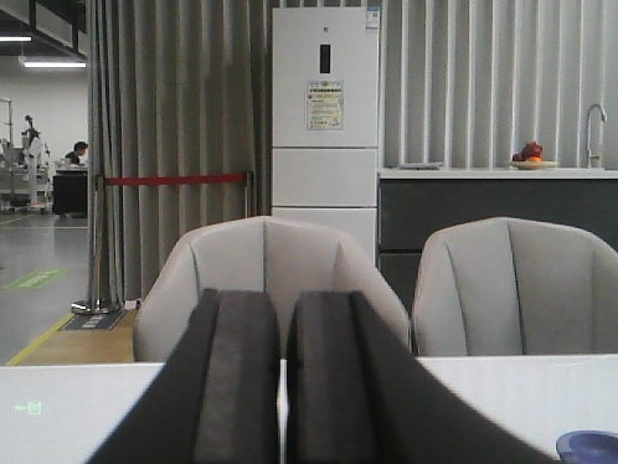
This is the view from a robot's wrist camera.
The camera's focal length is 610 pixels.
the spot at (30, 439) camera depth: 63 cm
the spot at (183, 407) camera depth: 8 cm
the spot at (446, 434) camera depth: 8 cm
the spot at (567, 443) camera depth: 38 cm
